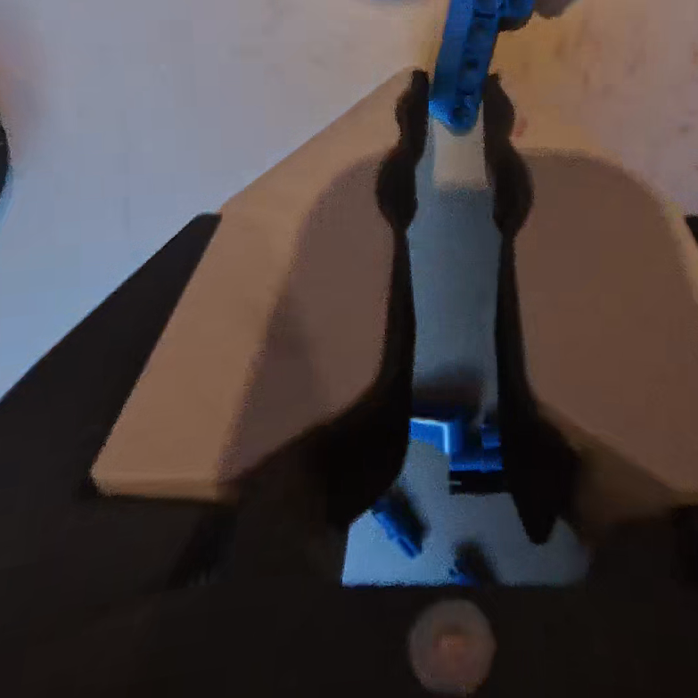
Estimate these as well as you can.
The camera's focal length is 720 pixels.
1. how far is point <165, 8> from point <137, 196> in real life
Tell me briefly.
Looks like 41 millimeters.
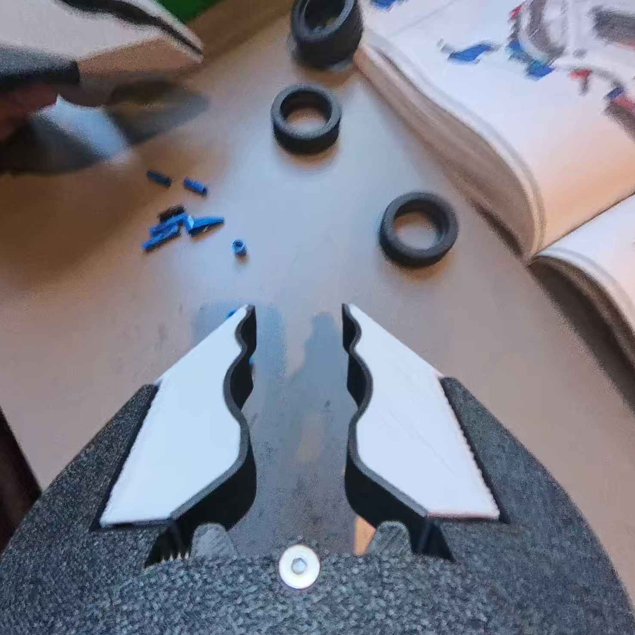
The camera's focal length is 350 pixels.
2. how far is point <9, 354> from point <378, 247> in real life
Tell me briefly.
Looks like 217 millimeters.
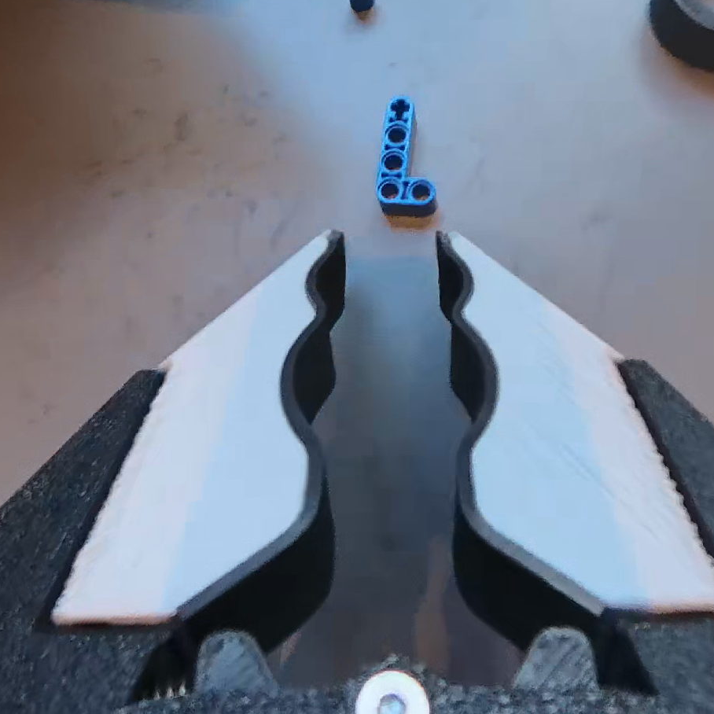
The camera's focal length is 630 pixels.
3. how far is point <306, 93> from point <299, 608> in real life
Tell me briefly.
Looks like 147 millimeters.
